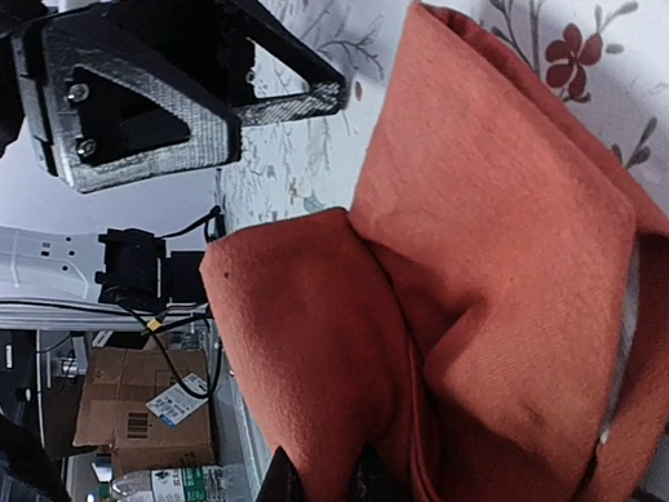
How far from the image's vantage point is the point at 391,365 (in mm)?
90

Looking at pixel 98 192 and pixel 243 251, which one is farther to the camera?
pixel 98 192

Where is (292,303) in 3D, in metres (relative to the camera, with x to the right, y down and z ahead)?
(-0.009, 0.011, 0.094)

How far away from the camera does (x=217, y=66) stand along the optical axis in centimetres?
18.1

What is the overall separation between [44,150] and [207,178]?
1.835 ft

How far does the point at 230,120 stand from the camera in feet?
0.366

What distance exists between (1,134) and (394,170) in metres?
0.238

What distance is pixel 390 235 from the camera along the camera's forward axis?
0.097 meters

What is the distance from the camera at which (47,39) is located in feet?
0.360

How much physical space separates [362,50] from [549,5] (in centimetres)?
8.7

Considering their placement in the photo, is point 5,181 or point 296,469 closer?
point 296,469

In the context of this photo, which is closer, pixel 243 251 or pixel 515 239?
pixel 515 239

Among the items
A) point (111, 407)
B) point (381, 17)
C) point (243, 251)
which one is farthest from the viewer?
point (111, 407)

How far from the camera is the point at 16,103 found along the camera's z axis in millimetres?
205

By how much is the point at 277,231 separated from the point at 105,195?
66.5 cm

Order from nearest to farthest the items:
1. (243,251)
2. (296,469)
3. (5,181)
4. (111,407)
(296,469), (243,251), (5,181), (111,407)

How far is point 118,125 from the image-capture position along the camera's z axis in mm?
139

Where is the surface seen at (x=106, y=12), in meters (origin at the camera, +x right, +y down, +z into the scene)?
(-0.084, -0.088, 0.130)

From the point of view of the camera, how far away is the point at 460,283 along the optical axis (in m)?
0.081

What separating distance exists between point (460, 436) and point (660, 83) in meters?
0.070

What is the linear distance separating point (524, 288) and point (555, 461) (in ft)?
0.094

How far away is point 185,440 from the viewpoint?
71.9 cm

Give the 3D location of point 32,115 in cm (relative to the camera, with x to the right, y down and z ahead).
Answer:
(-11.7, -5.2, 13.8)
